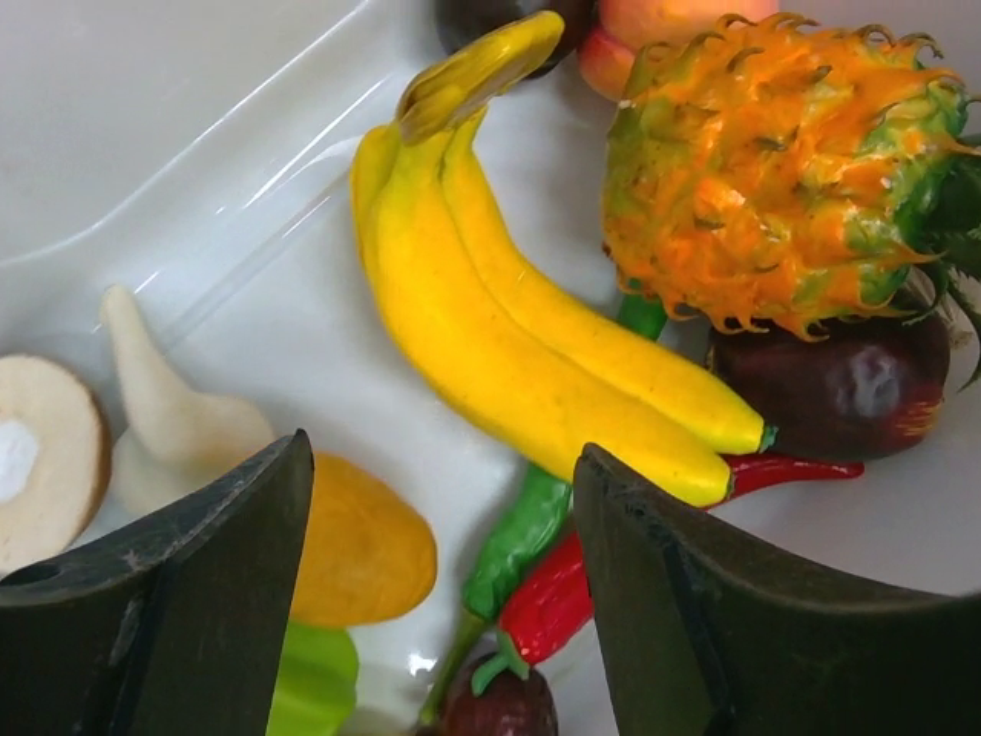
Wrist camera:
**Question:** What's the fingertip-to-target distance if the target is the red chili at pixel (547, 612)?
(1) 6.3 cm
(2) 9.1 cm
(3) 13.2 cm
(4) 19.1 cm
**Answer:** 3

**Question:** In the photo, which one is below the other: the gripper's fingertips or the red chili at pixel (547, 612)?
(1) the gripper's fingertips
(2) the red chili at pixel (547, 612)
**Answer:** 2

